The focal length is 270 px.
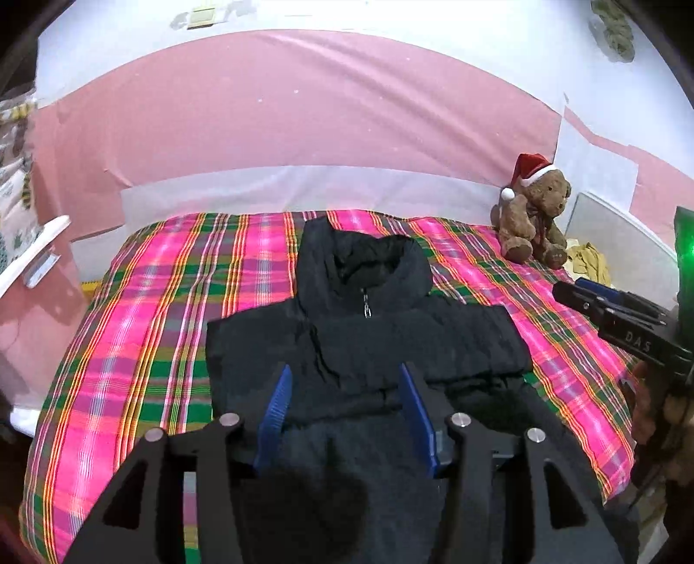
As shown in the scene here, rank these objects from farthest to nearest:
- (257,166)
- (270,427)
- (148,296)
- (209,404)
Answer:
1. (257,166)
2. (148,296)
3. (209,404)
4. (270,427)

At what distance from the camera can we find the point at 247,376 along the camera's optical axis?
290mm

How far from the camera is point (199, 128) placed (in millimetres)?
579

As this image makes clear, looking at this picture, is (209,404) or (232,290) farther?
(232,290)

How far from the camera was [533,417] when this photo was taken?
289 millimetres

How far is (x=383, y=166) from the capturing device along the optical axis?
2.544ft

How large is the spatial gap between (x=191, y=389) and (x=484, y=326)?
17.97 inches

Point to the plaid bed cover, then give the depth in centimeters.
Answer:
(143, 347), 34.3 centimeters

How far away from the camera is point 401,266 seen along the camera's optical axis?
1.645 ft

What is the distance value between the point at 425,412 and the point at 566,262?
1.257 m

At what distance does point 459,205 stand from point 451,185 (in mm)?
95

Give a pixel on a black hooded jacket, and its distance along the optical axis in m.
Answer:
(365,347), 0.344 m

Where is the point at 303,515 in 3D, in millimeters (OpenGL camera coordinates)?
(-37, -203, -185)

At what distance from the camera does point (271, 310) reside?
0.392 m

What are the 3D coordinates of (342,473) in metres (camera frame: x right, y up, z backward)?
(0.000, -0.178, -0.228)

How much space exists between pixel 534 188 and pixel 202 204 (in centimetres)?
113.3

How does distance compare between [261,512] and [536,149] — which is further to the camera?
[536,149]

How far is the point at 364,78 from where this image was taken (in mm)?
583

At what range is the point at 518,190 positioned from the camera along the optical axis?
30.90 inches
